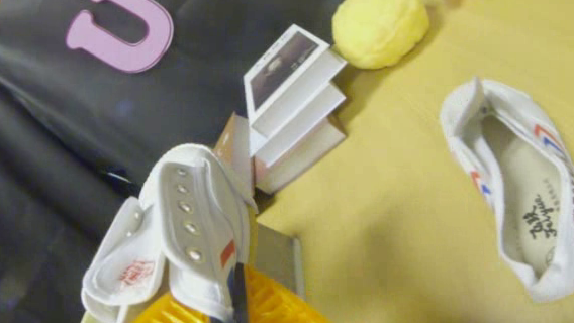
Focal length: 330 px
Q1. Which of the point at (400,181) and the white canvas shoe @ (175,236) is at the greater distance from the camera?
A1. the point at (400,181)

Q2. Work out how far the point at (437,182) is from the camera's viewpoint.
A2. 321 mm

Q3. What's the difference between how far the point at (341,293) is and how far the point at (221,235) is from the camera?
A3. 174 mm

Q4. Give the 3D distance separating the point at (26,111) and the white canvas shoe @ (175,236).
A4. 1192 mm

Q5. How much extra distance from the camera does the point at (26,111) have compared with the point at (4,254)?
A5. 262 mm

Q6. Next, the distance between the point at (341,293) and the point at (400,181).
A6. 153 mm

